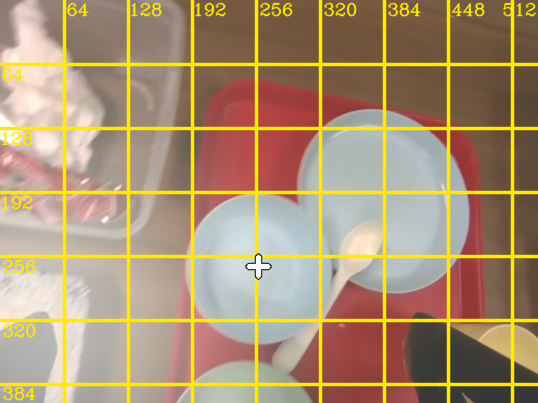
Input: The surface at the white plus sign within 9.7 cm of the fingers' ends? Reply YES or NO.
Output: NO
